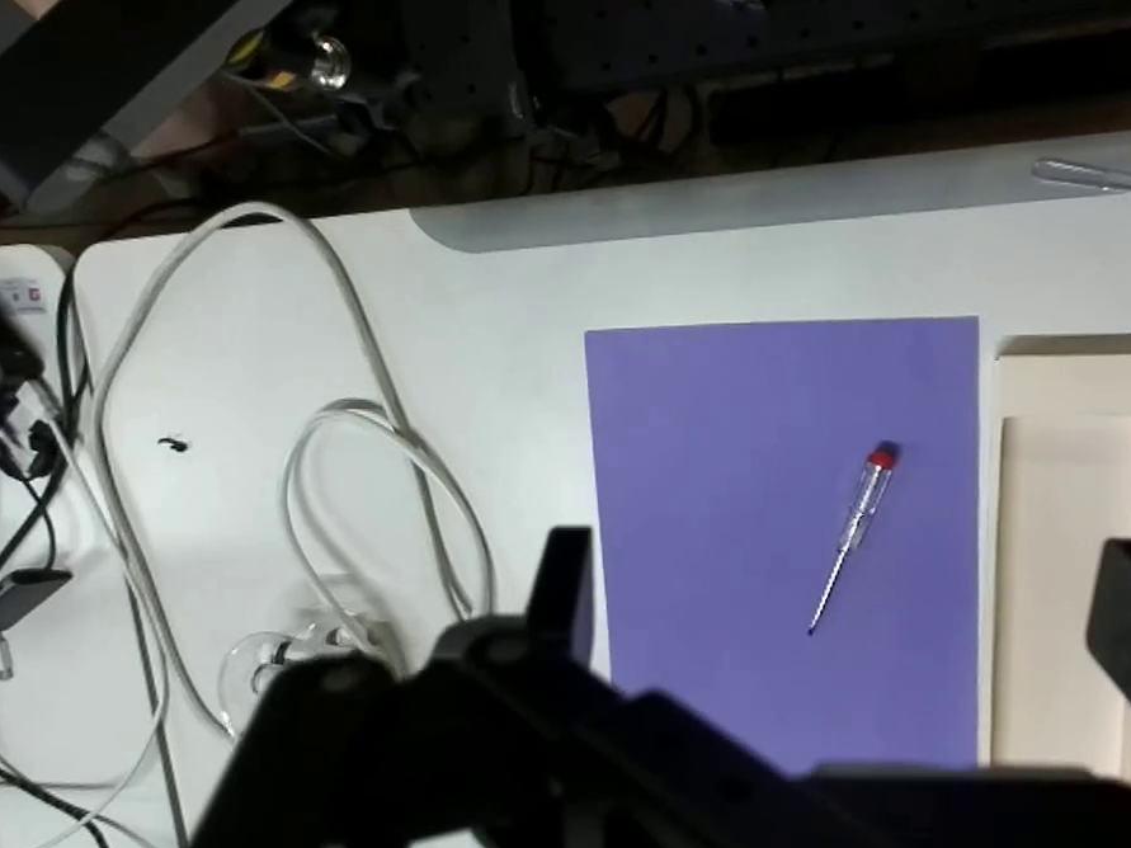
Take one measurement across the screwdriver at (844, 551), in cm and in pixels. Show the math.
Actual span ≈ 14.3 cm
Endpoints: (812, 633), (888, 444)
Apparent span = √((888 − 812)² + (633 − 444)²) = 204 px
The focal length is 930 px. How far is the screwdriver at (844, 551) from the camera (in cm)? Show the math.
Depth = focal length × actual span / apparent span = 930 × 14.3 / 204 = 65.2 cm
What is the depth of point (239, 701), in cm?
79.7
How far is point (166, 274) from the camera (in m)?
0.719
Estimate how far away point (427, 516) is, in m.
0.705
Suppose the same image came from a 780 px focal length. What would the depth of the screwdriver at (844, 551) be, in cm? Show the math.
Depth = focal length × actual span / apparent span = 780 × 14.3 / 204 = 54.7 cm
